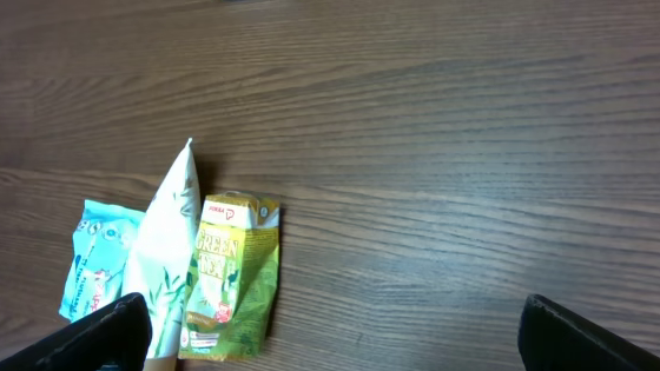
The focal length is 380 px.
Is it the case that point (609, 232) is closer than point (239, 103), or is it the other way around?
point (609, 232)

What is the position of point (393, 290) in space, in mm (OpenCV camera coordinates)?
(49, 82, 301)

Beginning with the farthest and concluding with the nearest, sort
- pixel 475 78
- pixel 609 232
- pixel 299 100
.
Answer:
pixel 299 100 > pixel 475 78 > pixel 609 232

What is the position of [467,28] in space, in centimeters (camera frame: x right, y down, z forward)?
(12.3, -14.0, 33.5)

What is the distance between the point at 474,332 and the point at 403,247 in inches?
3.08

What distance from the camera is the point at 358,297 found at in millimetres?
307

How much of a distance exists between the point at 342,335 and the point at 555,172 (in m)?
0.206

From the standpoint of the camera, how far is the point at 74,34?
504 mm

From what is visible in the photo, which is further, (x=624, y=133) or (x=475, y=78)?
(x=475, y=78)

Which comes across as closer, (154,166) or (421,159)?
(421,159)

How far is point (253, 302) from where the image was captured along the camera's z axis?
30.9cm

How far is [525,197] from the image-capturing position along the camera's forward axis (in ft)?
0.944

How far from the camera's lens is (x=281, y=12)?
0.405 m

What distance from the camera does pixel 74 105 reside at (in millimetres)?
468

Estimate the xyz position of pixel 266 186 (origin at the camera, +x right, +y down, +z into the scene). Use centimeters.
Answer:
(-5.9, 0.1, 35.7)

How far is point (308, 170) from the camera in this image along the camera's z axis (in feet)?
1.144

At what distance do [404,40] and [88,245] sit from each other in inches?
13.98

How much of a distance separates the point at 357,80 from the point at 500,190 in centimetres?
15.9

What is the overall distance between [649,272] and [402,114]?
0.685 ft

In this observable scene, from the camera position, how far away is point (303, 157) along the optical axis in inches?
13.92

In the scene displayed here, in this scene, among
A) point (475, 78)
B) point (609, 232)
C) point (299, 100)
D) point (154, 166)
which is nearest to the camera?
point (609, 232)

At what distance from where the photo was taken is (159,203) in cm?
33.1

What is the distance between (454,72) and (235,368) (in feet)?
1.034
